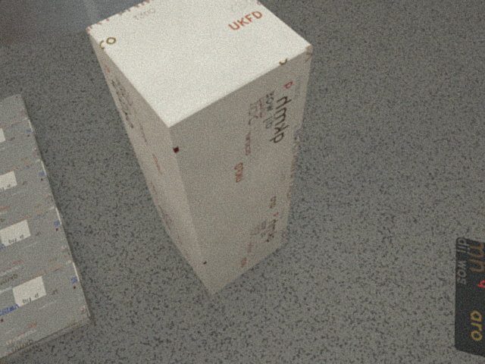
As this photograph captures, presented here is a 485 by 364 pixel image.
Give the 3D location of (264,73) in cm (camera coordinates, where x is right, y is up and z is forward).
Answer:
(0.9, 4.1, 16.8)

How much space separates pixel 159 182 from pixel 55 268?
0.454 feet

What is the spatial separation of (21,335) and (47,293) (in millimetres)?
31

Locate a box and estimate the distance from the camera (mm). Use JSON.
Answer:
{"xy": [211, 122], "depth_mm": 169}

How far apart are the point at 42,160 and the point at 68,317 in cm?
14.2

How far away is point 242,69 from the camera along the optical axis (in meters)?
0.168

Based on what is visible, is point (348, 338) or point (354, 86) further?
point (354, 86)

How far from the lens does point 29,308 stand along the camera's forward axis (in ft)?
1.009

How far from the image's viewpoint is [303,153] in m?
0.386

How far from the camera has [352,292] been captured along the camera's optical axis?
0.321 meters

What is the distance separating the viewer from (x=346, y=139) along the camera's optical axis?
39.3 cm

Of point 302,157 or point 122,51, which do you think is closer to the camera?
point 122,51

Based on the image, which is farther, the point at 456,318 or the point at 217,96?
the point at 456,318

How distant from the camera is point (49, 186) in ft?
1.184

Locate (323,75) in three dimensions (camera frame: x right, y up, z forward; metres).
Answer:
(0.081, 0.105, 0.435)

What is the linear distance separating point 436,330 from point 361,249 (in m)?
0.074

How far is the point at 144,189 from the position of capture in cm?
37.0

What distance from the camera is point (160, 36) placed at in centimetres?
17.9
